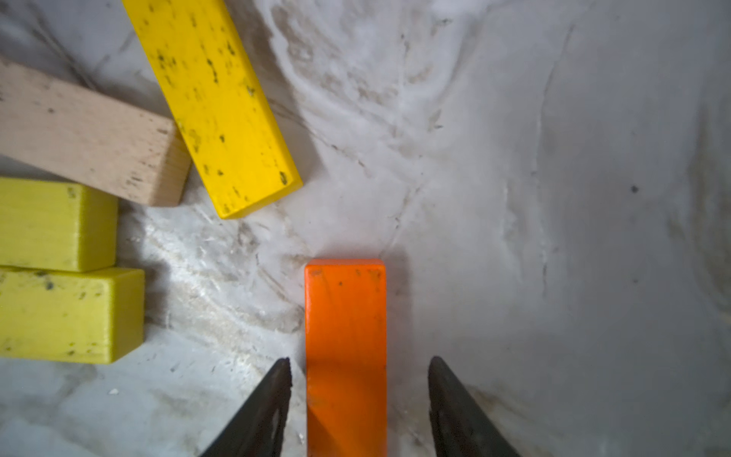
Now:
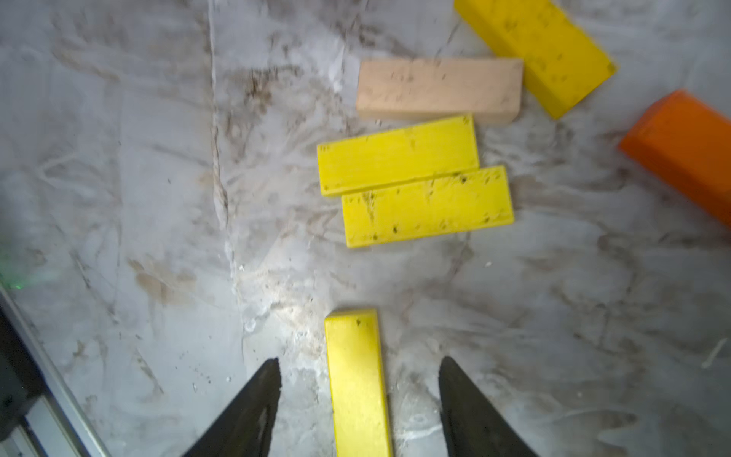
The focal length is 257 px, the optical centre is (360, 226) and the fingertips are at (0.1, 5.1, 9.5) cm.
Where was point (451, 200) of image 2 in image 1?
[26, 311]
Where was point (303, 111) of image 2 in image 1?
out of view
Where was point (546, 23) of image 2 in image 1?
[219, 80]
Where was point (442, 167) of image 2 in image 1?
[23, 257]
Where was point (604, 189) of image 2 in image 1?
[277, 327]
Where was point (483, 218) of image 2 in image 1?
[66, 349]
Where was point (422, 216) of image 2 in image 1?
out of view
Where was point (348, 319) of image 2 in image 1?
out of view
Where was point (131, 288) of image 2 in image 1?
out of view
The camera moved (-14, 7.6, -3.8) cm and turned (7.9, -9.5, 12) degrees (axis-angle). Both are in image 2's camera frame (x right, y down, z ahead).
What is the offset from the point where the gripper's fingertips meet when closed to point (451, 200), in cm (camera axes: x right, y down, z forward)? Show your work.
Match in image 1: (26, 311)
Lens distortion: small
Corrected for the turn = (26, 311) rotated by (-7.9, 9.5, -12) degrees = (128, 392)
Shift in x = 128 - 451 = -323 px
Pixels from centre = 128 - 360 = -232 px
Depth = (focal length * move right - pixels from centre * move ahead) / shift = (257 * (-14) - (-232) * (-3.8)) / (-323) = (-3598 - 881.6) / (-323) = -4479.6 / (-323) = 13.9 cm
Right of the camera = (x - centre x) * depth / focal length = (451 - 360) * 13.9 / 257 = 4.9 cm
Down from the camera = (y - centre y) * depth / focal length = (200 - 226) * 13.9 / 257 = -1.4 cm
From the fingertips = (right, down, depth) - fingertips = (4.9, -1.4, 13.9) - (0.1, 5.1, 9.5) = (4.8, -6.5, 4.4) cm
Between the fingers? no
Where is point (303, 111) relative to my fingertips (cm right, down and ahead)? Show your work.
Match in image 1: out of view, so can't triangulate
Depth: about 17.1 cm
Right of the camera: about -3.8 cm
Down from the camera: about -7.2 cm
From the fingertips = (right, down, depth) - fingertips = (-3.8, -7.2, 17.1) - (0.1, 5.1, 9.5) = (-3.9, -12.3, 7.6) cm
Between the fingers? no
